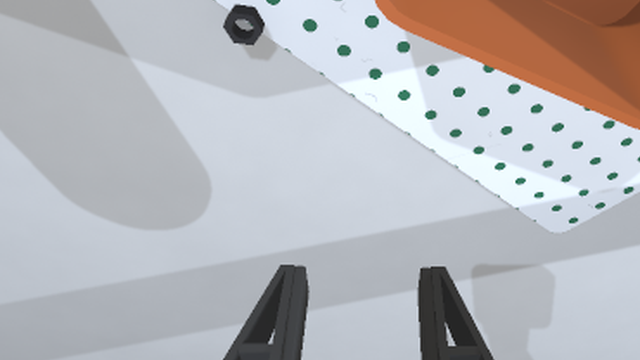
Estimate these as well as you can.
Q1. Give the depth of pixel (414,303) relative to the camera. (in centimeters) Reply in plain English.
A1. The z-distance from the camera to pixel (414,303) is 36.2 centimetres.

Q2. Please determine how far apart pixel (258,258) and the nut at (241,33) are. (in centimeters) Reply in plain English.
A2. Pixel (258,258) and the nut at (241,33) are 16.1 centimetres apart.

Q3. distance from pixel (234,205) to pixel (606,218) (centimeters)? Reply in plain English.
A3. The vector from pixel (234,205) to pixel (606,218) has a length of 21.4 centimetres.

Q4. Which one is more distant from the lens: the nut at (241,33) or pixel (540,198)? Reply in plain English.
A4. Measured from the camera, the farther of the nut at (241,33) and pixel (540,198) is pixel (540,198).

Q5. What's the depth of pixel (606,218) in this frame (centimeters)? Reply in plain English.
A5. Pixel (606,218) lies at roughly 28.5 centimetres from the camera.

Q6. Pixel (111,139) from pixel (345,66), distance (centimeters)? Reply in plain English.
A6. The distance from pixel (111,139) to pixel (345,66) is 12.0 centimetres.

